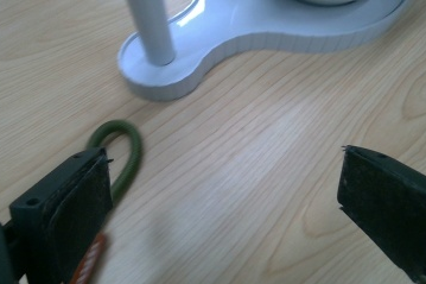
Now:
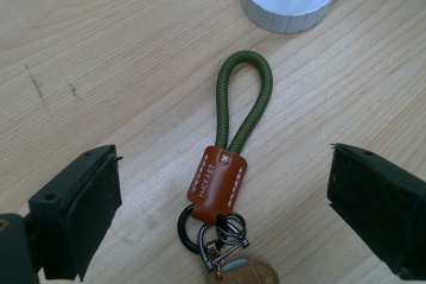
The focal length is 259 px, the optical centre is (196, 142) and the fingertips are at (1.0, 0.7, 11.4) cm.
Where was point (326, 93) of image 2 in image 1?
[197, 156]
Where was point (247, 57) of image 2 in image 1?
[117, 126]
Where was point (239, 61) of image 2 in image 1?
[109, 130]
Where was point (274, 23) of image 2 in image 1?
[146, 93]
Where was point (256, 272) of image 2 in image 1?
out of view
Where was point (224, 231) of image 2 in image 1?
out of view
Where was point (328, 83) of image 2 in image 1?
[198, 147]
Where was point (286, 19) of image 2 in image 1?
[154, 89]
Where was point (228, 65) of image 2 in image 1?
[97, 134]
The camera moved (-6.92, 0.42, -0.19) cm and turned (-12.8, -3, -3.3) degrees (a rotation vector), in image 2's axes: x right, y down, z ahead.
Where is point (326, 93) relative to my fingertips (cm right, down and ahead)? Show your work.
Match in image 1: (197, 156)
Lens distortion: small
Corrected for the turn = (197, 156) rotated by (12.8, 3, 3.3) degrees = (212, 98)
Disparity in x = 212 - 326 = -114 px
Pixels from centre = 212 - 196 = 16 px
Depth = (focal length · move right - pixels from centre · move ahead) / disparity = (259 · (-6.92) - 16 · (-0.19)) / (-114) = (-1792.28 - (-3.04)) / (-114) = -1789.24 / (-114) = 15.7 cm
Right of the camera = (x - centre x) · depth / focal length = (326 - 196) · 15.7 / 259 = 7.9 cm
Down from the camera = (y - centre y) · depth / focal length = (93 - 142) · 15.7 / 259 = -3.0 cm
From the fingertips = (right, down, depth) - fingertips = (7.9, -3.0, 15.7) - (1.0, 0.7, 11.4) = (6.9, -3.7, 4.3) cm
If I closed now, would that point be between the fingertips? no
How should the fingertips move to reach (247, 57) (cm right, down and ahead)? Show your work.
Match in image 1: (117, 126)
Lens distortion: small
Corrected for the turn = (117, 126) rotated by (12.8, 3, 3.3) degrees = (131, 62)
Disparity in x = 131 - 247 = -116 px
Pixels from centre = 131 - 196 = -65 px
Depth = (focal length · move right - pixels from centre · move ahead) / disparity = (259 · (-6.92) - (-65) · (-0.19)) / (-116) = (-1792.28 - 12.35) / (-116) = -1804.63 / (-116) = 15.6 cm
Right of the camera = (x - centre x) · depth / focal length = (247 - 196) · 15.6 / 259 = 3.1 cm
Down from the camera = (y - centre y) · depth / focal length = (57 - 142) · 15.6 / 259 = -5.1 cm
From the fingertips = (right, down, depth) - fingertips = (3.1, -5.1, 15.6) - (1.0, 0.7, 11.4) = (2.1, -5.8, 4.2) cm
If I closed now, would that point be between the fingertips? no
